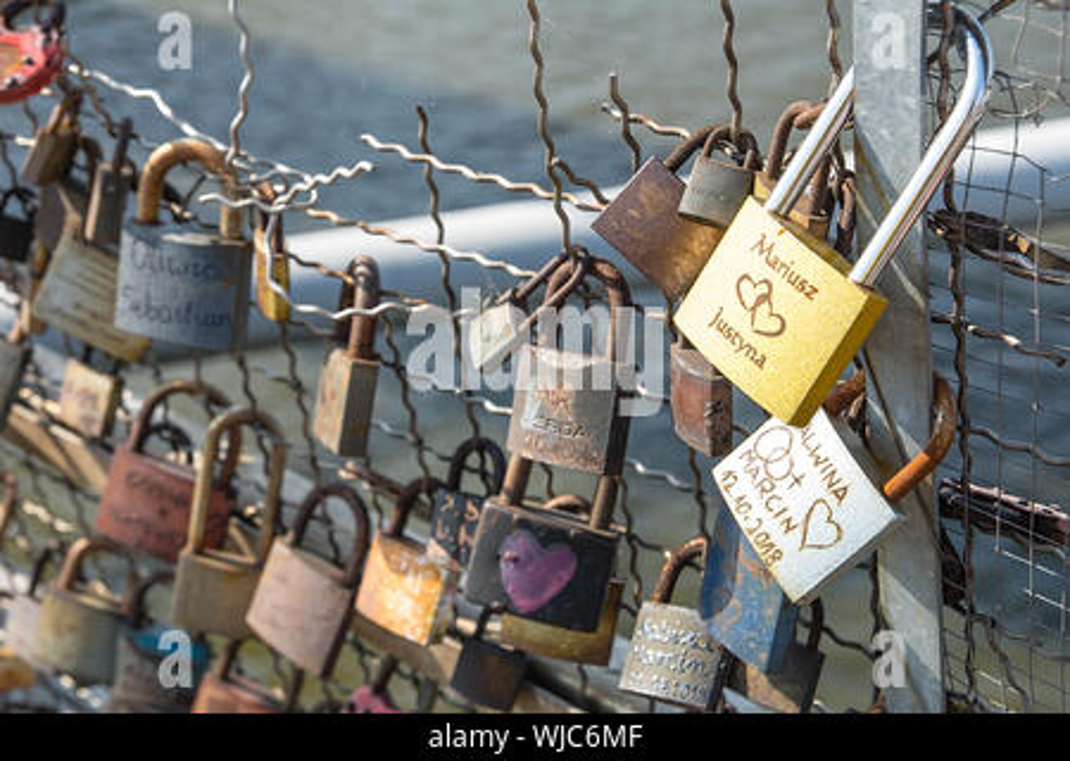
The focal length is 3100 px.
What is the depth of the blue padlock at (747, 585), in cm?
96.8
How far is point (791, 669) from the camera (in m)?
0.987
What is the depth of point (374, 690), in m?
1.132
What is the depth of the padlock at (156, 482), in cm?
117.1
